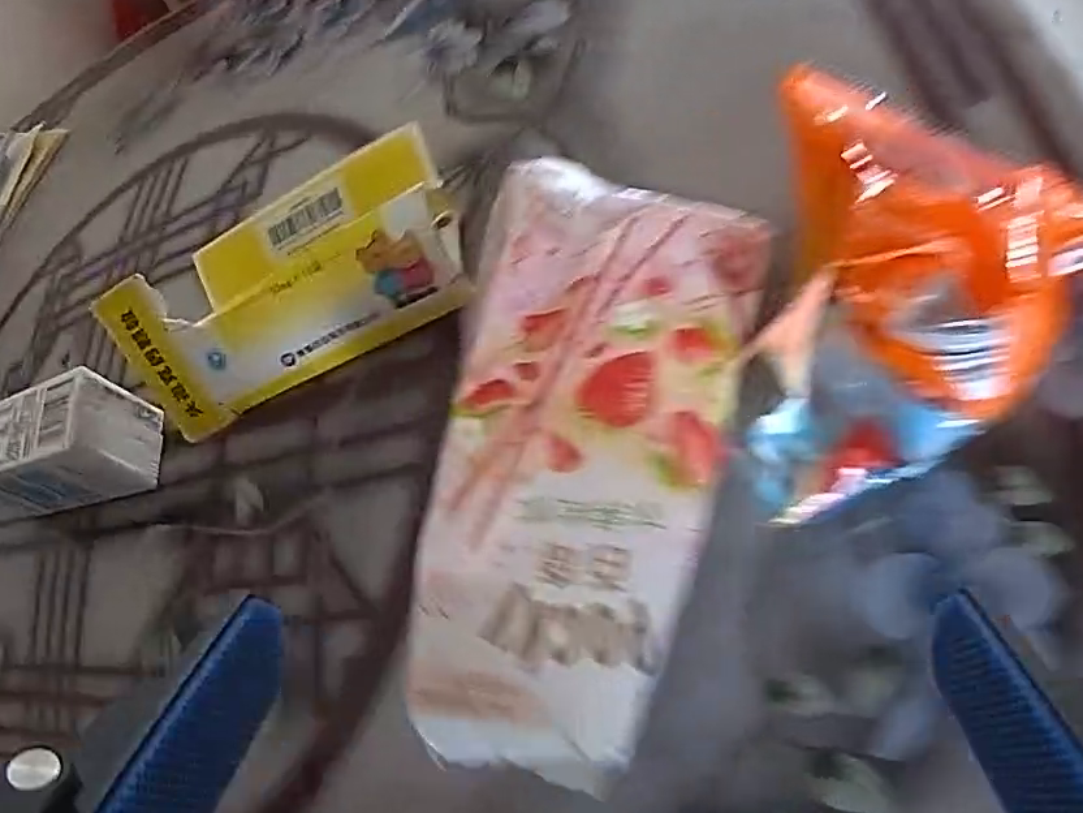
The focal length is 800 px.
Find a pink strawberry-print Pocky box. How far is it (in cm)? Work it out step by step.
Pixel: (617, 301)
Edge pixels: (443, 446), (711, 507)
Span in pixels = √((711 − 443)² + (507 − 446)²) = 275 px
True span ≈ 6.8 cm
Depth = focal length × true span / span in pixels = 800 × 6.8 / 275 = 19.8 cm
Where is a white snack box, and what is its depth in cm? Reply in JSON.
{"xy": [68, 442], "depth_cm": 26.1}
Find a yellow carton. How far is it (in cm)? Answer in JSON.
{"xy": [350, 259], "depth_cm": 26.9}
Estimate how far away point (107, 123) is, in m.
0.519
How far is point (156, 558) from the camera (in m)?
0.285
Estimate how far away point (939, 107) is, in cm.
25.8
